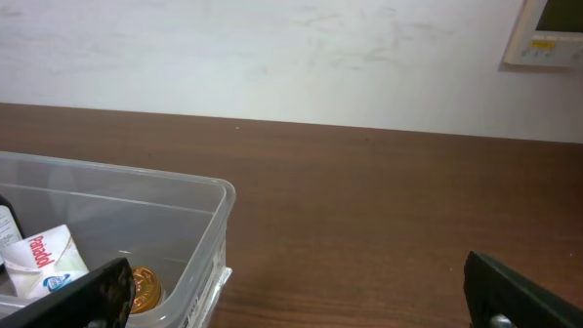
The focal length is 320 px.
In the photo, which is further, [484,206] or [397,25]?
[397,25]

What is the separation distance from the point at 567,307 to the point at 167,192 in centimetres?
25.9

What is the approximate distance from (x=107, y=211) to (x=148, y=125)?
1.063ft

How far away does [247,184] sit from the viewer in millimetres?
436

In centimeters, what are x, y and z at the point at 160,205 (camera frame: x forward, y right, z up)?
(27.5, -11.5, -3.6)

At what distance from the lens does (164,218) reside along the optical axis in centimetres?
28.1

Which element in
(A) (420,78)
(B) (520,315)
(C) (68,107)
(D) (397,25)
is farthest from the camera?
(C) (68,107)

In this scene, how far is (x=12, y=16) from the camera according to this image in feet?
1.815

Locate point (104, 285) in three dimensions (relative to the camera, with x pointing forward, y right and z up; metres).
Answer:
(0.075, -0.045, -0.029)

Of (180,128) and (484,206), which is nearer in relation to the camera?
(484,206)

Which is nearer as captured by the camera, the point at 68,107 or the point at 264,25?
the point at 264,25

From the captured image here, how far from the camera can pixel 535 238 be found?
37.2 cm

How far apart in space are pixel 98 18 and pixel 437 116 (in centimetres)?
64.7

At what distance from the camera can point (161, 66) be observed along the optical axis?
58.6 cm

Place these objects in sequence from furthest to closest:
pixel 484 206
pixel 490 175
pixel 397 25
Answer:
pixel 397 25, pixel 490 175, pixel 484 206

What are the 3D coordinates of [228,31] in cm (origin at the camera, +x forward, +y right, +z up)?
(54.8, -11.1, 23.2)

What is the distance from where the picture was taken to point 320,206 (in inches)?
15.82

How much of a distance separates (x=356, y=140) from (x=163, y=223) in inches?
15.12

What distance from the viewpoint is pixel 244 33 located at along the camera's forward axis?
0.549 m

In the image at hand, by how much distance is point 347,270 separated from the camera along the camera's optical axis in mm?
315

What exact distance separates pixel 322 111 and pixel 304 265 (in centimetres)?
36.3

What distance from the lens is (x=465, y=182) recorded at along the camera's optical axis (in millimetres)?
472

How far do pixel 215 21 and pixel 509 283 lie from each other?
22.49 inches
